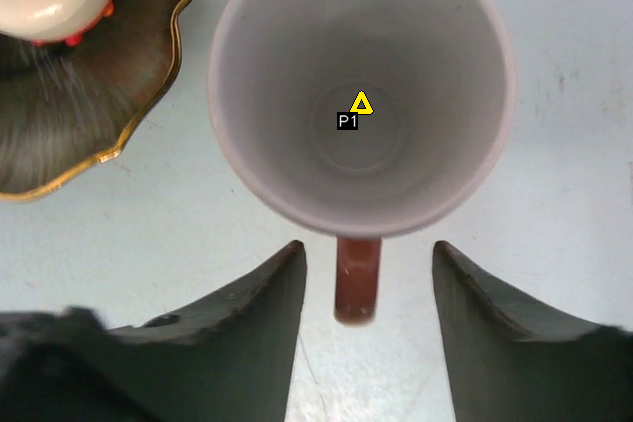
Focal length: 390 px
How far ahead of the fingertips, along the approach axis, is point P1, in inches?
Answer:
3.1
